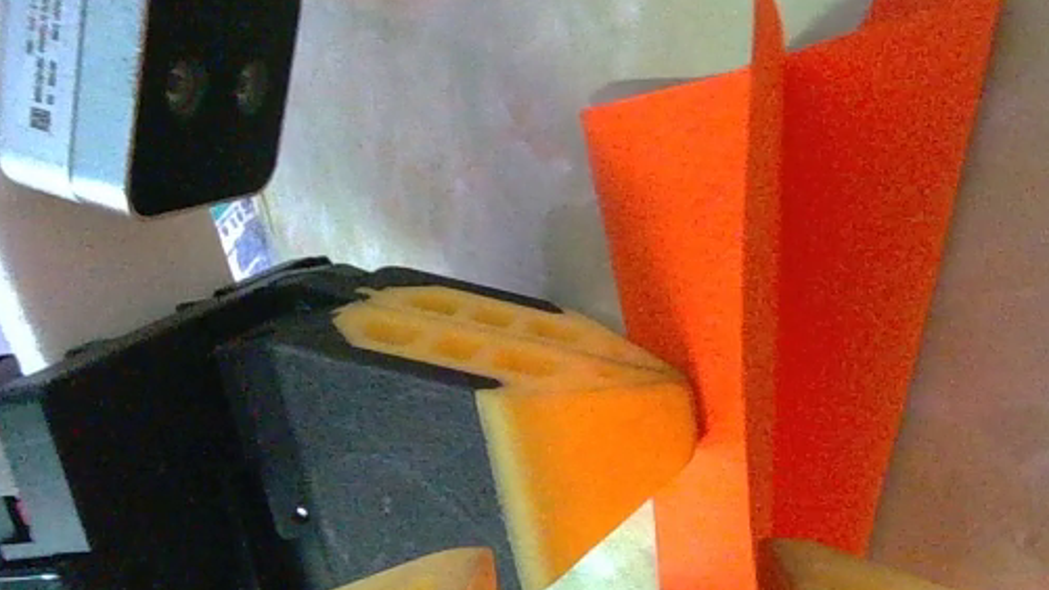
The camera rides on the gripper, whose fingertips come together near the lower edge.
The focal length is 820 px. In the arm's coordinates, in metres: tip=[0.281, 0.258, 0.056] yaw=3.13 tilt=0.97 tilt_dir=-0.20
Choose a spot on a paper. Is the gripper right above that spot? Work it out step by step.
Paper: pixel (721, 241)
Going straight down, the gripper lands at: (859, 471)
Gap right in the picture: about -0.026 m
Gap up in the picture: about 0.029 m
Picture right, in the arm's axes = (cos(yaw), sin(yaw)) = (cos(3.13), sin(3.13)) = (-1.000, 0.012)
Picture up, in the arm's axes = (-sin(yaw), cos(yaw)) = (-0.012, -1.000)
Move = gap right * picture right + gap up * picture up = -0.026 * (-1.000, 0.012) + 0.029 * (-0.012, -1.000) = (0.026, -0.029) m
New position = tip + move = (0.281, 0.258) + (0.026, -0.029) = (0.307, 0.229) m
Length of the move = sqrt(0.026^2 + (-0.029)^2) = 0.039 m
Lined up (within 0.02 m)? 0.039 >= 0.02, so no
